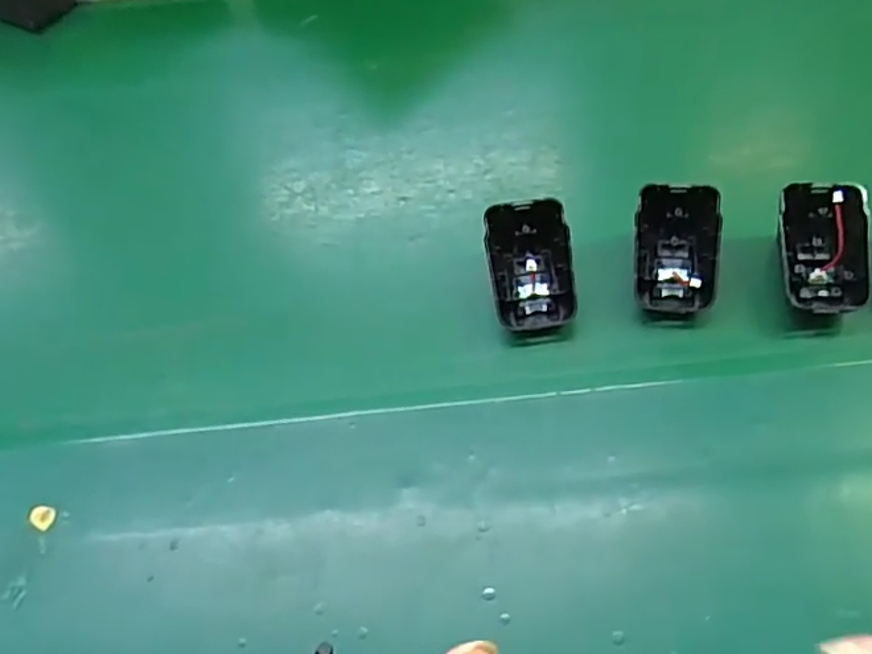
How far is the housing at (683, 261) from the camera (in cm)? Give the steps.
Edge pixels: (680, 185), (675, 320)
Actual size ≈ 7.3 cm
Apparent size = √((680 - 675)² + (320 - 185)²) = 135 px
Focal length ≈ 730 px
Distance = focal length · actual size / apparent size = 730 · 7.3 / 135 = 39.5 cm
